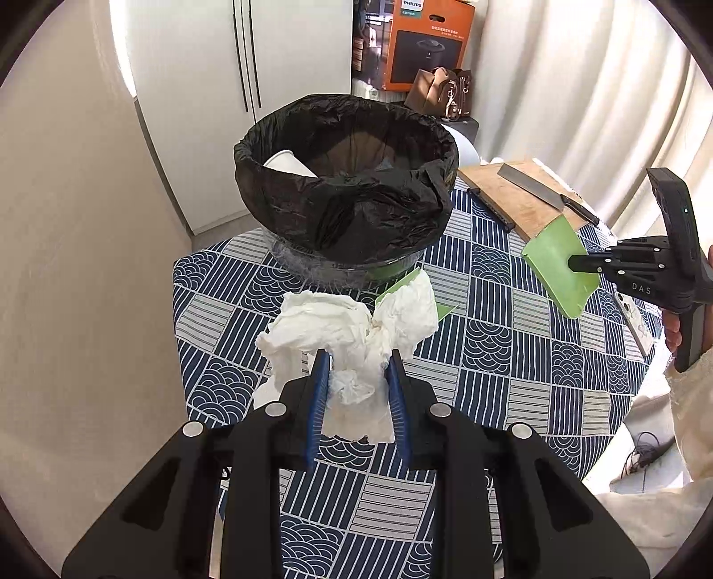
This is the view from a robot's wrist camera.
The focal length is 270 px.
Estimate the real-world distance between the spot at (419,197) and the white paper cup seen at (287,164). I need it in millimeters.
161 mm.
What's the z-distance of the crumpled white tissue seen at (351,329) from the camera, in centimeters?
11.5 cm.
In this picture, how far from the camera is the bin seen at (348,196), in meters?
0.200 m.
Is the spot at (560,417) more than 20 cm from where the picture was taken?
Yes.
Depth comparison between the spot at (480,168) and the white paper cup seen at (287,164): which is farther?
The spot at (480,168).
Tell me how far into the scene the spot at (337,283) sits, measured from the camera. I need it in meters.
0.324 m.
